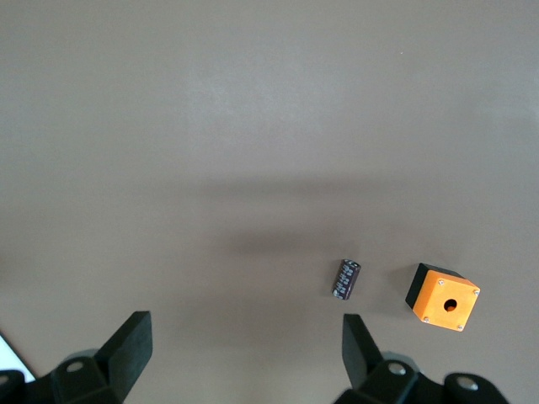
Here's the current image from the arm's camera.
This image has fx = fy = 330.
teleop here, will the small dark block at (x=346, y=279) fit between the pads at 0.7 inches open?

No

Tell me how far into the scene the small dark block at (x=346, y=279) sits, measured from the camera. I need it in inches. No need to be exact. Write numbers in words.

Twenty-one inches

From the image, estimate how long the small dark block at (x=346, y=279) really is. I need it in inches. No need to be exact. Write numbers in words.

Three inches

